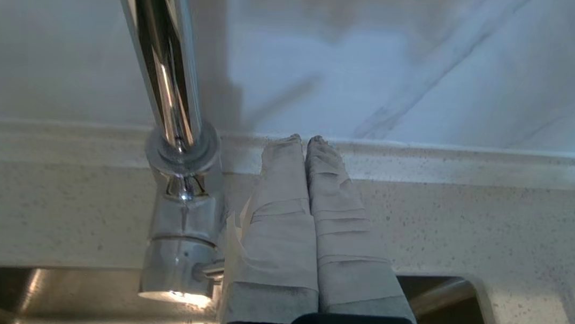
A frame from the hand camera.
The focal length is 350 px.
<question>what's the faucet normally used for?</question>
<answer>It's used to run water into the sink.</answer>
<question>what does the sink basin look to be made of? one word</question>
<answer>Metal</answer>
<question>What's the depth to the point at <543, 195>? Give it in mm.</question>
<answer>376 mm</answer>
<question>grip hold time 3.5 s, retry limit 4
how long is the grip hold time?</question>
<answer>The grip hold time is 3.5 s.</answer>
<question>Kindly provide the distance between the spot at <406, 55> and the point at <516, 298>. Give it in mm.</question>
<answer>241 mm</answer>
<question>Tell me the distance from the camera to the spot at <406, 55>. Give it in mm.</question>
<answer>240 mm</answer>
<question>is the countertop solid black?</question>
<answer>No, it's pale and speckled.</answer>
